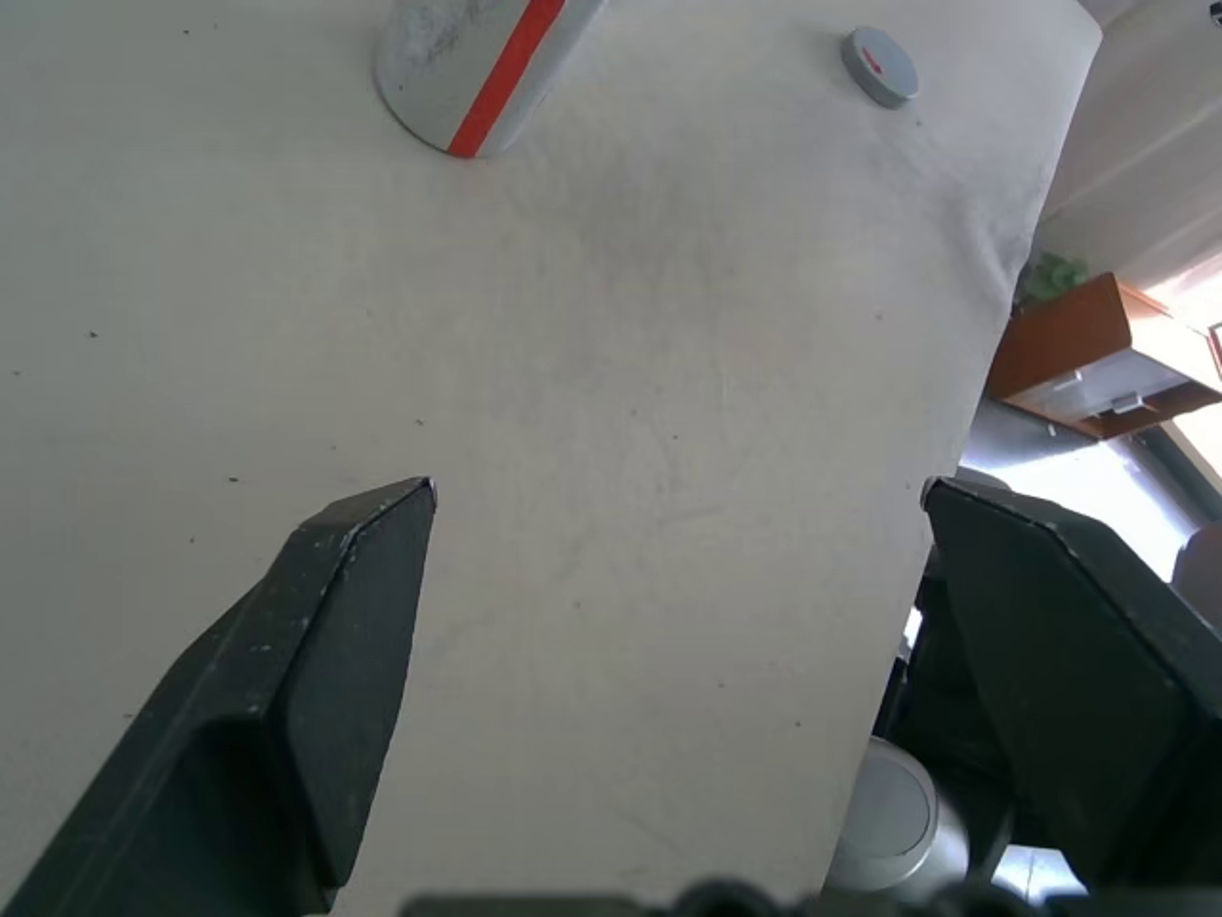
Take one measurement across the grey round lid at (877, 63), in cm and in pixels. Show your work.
Real size ≈ 4.7 cm
Edges: (850, 36), (912, 98)
Size in pixels = √((912 - 850)² + (98 - 36)²) = 88 px
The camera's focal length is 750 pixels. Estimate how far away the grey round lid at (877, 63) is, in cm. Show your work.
Distance from the camera = focal length × real size / size in pixels = 750 × 4.7 / 88 = 40.1 cm
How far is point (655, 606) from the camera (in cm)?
22.1
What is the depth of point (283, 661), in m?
0.06
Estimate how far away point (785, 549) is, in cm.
25.7
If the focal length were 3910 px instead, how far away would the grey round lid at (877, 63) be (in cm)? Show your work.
Distance from the camera = focal length × real size / size in pixels = 3910 × 4.7 / 88 = 208.8 cm
